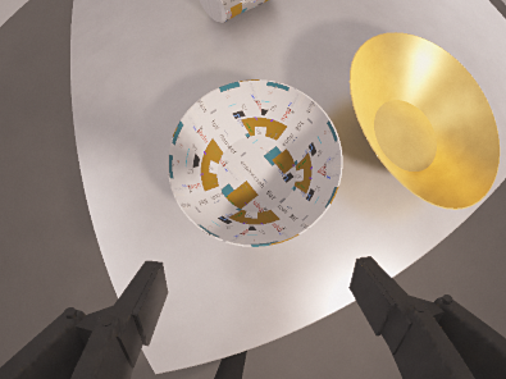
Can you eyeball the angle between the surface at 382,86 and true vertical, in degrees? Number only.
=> 39
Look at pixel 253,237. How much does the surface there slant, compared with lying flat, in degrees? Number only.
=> 68
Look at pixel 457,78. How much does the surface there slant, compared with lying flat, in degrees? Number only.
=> 56
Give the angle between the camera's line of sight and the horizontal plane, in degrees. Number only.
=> 79
